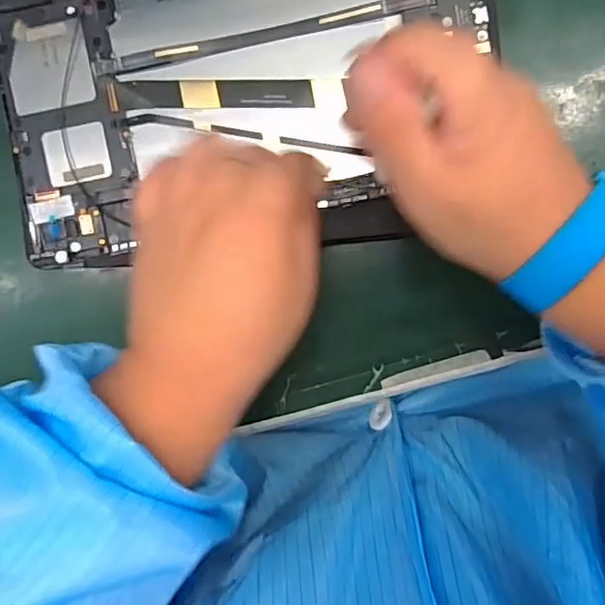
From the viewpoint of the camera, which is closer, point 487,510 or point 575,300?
point 575,300

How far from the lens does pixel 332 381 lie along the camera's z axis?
31.4 cm

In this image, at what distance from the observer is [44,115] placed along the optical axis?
0.947ft

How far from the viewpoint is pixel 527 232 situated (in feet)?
0.652

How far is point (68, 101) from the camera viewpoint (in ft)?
0.938

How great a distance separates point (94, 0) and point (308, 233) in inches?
6.33

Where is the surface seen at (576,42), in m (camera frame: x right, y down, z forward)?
(0.145, -0.138, 0.278)

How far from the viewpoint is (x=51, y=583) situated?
19.8cm

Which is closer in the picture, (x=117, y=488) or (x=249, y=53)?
(x=117, y=488)

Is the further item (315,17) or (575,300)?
(315,17)

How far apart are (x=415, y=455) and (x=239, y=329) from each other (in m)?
0.143

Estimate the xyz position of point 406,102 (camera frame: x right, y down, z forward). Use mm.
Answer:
(35, -68, 183)

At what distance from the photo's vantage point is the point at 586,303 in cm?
20.2

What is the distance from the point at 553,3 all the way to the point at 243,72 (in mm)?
167

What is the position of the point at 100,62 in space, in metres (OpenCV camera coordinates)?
(-0.100, -0.120, 0.281)

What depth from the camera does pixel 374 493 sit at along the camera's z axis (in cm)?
29.4

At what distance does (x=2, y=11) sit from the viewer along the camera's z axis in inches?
11.04

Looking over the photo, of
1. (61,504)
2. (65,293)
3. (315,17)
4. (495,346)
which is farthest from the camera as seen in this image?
(65,293)

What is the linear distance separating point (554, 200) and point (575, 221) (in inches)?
0.56

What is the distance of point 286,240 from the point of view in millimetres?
233

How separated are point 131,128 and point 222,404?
0.150 meters

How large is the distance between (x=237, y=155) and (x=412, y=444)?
7.27 inches

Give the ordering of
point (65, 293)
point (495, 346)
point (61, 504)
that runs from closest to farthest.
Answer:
point (61, 504) < point (495, 346) < point (65, 293)
